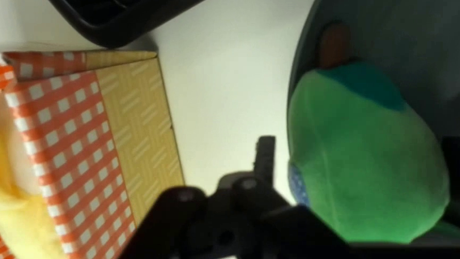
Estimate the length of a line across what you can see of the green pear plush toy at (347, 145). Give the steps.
Physical span: about 7.1 cm
Opposite edges: (297, 83), (420, 235)
Span in pixels = sqrt((420 - 297)^2 + (235 - 83)^2) = 196 px
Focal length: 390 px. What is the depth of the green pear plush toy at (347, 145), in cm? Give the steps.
Distance from the camera = focal length * physical span / span in pixels = 390 * 7.1 / 196 = 14.1 cm
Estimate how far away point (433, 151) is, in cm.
14.3
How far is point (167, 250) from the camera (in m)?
0.092
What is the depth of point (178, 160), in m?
0.278
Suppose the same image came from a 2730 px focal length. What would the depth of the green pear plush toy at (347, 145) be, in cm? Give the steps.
Distance from the camera = focal length * physical span / span in pixels = 2730 * 7.1 / 196 = 98.9 cm
